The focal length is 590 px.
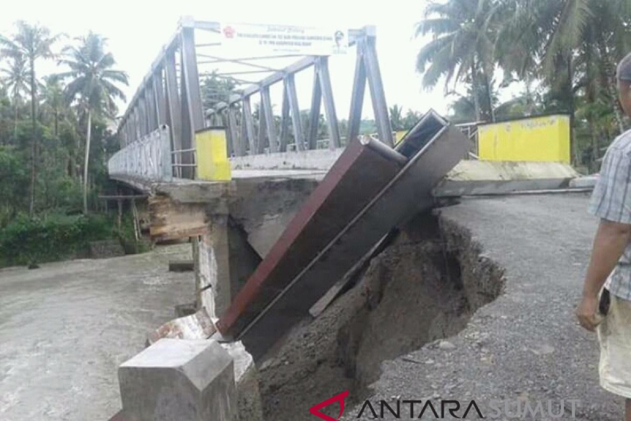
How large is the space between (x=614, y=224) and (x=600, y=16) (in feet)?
70.4

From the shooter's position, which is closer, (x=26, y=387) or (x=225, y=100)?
(x=26, y=387)

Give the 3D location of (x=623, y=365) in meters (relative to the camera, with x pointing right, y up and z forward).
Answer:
(1.04, -0.52, 1.99)

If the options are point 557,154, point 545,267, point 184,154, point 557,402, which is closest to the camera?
point 557,402

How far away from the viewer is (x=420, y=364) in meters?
2.95

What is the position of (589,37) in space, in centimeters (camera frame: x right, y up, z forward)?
(969, 614, 2080)

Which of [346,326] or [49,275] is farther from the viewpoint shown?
[49,275]

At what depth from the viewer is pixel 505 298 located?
369 centimetres

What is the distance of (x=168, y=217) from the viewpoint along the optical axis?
24.4 feet

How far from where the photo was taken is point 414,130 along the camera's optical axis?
562 centimetres

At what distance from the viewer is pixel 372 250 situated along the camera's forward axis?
6641 mm

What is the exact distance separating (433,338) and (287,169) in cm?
912

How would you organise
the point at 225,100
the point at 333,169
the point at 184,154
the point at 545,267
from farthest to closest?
the point at 225,100
the point at 184,154
the point at 333,169
the point at 545,267

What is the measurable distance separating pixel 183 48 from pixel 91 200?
101ft

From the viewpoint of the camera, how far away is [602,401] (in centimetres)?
250

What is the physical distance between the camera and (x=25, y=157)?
110ft

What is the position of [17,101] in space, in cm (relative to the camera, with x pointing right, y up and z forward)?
(-2008, 736, 3959)

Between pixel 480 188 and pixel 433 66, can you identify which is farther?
pixel 433 66

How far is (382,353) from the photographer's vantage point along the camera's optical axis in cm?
538

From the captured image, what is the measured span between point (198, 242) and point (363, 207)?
471 cm

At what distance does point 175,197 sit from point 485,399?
550 cm

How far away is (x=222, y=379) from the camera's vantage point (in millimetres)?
2592

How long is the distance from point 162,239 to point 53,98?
36564 millimetres
